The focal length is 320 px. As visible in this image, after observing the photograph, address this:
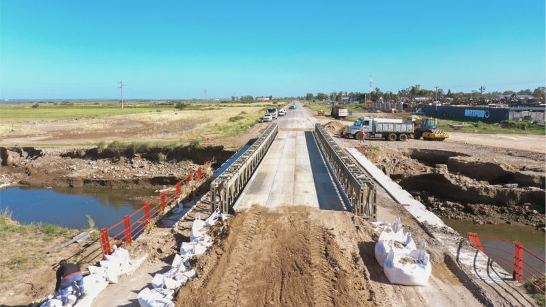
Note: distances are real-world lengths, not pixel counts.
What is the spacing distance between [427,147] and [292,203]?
1983cm

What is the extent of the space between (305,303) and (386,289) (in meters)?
1.84

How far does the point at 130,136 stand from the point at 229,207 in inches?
1337

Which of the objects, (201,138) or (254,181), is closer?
(254,181)

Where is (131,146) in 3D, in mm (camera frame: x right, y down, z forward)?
(-12496, -632, 28203)

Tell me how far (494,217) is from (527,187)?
8.87 feet

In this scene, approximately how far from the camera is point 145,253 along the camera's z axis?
8.12m

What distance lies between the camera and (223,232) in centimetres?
836

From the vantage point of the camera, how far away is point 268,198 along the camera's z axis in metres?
11.3

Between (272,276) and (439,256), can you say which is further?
(439,256)

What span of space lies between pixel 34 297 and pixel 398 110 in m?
79.8

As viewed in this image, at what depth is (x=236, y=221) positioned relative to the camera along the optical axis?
8.91 metres

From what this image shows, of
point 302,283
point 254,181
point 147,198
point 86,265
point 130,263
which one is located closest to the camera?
point 302,283

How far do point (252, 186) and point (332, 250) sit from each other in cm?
612

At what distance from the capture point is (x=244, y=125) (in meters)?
43.1

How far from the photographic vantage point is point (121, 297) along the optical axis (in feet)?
20.9

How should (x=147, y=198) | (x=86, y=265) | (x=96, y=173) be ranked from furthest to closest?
1. (x=96, y=173)
2. (x=147, y=198)
3. (x=86, y=265)

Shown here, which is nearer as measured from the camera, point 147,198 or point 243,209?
point 243,209

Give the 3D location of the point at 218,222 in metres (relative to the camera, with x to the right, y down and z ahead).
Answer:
(-1.55, 1.98, 9.12)

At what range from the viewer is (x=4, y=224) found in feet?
38.8

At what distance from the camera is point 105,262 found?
7090 millimetres

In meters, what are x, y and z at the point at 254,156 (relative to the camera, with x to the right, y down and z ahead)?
(-0.91, 0.15, 16.11)

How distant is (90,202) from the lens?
21016 millimetres
